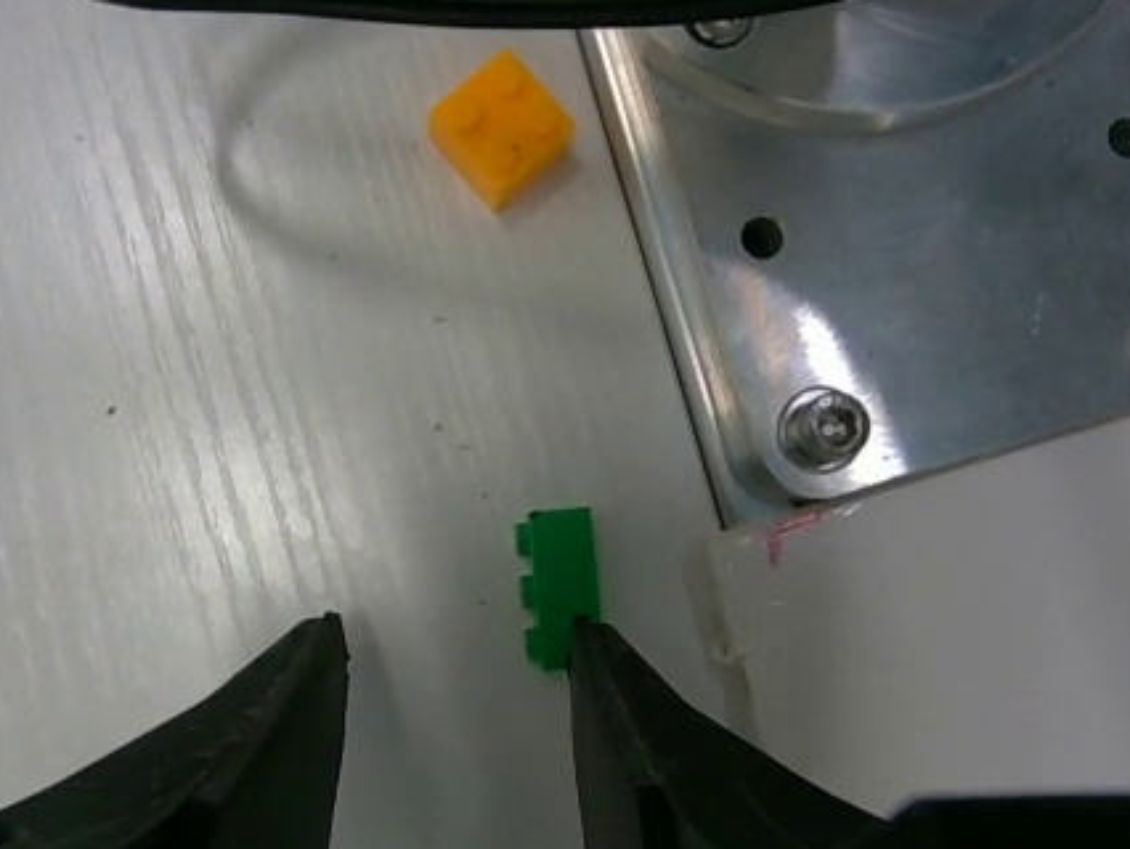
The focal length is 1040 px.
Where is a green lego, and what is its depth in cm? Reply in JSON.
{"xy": [558, 585], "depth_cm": 15.5}
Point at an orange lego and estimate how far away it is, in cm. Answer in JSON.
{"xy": [505, 128], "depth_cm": 15.5}
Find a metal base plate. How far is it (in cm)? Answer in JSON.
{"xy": [916, 232], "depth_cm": 15.4}
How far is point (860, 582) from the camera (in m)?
0.158
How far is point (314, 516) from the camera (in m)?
0.158
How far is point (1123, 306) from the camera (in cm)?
15.5
